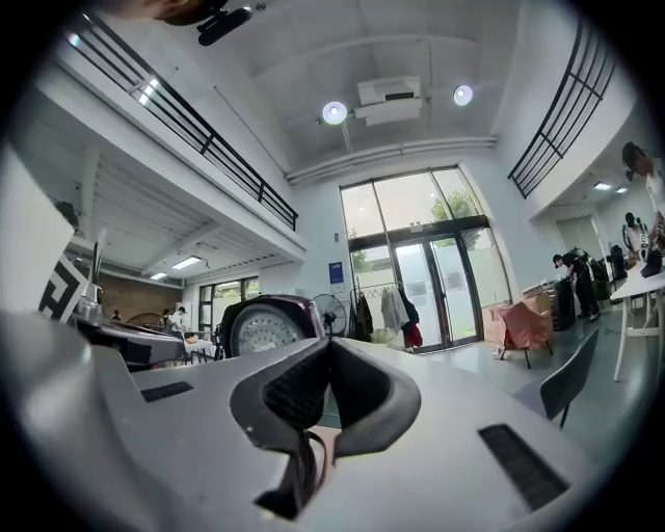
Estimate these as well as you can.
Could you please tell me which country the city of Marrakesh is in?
Marrakesh is in Morocco.
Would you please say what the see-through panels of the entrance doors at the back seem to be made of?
Clear glass
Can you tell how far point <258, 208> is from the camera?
2.21 metres.
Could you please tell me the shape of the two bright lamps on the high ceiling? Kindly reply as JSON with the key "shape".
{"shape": "round"}
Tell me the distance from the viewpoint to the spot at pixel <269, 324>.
0.28 metres.
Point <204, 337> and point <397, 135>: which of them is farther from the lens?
Point <204, 337>.
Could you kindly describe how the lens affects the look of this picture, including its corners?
Fisheye distortion with dark corners
